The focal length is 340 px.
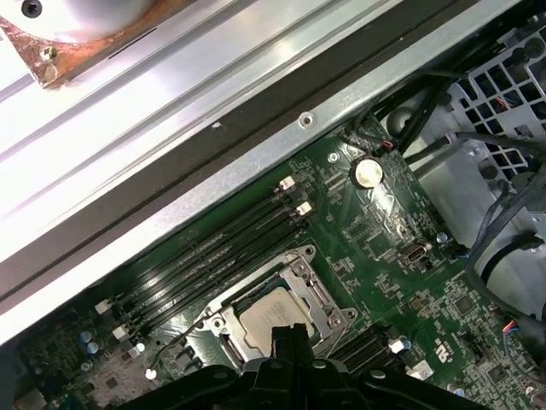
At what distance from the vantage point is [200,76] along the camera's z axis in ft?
0.871

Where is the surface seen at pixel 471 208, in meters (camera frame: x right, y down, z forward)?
(0.159, 0.000, 0.267)

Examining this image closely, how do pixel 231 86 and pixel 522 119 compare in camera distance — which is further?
pixel 231 86

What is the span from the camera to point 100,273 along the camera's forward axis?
9.2cm

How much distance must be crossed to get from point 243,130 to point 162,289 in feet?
0.589

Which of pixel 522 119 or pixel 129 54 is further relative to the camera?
pixel 129 54

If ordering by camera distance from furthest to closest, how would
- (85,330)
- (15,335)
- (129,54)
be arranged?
(129,54) > (85,330) > (15,335)

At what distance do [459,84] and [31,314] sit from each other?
0.281 meters

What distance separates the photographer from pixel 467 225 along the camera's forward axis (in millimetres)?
266

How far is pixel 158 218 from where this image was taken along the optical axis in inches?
3.63

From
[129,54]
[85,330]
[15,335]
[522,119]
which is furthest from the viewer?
[129,54]

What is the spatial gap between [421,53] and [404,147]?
0.571ft

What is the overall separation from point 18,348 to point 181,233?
13.5cm

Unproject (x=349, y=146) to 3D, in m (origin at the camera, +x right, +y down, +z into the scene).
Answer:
(0.057, -0.045, 0.247)

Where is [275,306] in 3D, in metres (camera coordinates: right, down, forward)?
(0.003, 0.068, 0.235)

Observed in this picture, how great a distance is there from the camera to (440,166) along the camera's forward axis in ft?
0.873

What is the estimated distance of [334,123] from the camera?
9.8cm

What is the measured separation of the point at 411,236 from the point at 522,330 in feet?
0.406

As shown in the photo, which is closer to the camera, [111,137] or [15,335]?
[15,335]

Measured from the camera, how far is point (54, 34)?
24.1cm

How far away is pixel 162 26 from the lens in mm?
262

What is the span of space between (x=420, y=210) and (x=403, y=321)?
0.083 m

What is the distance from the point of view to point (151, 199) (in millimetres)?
92
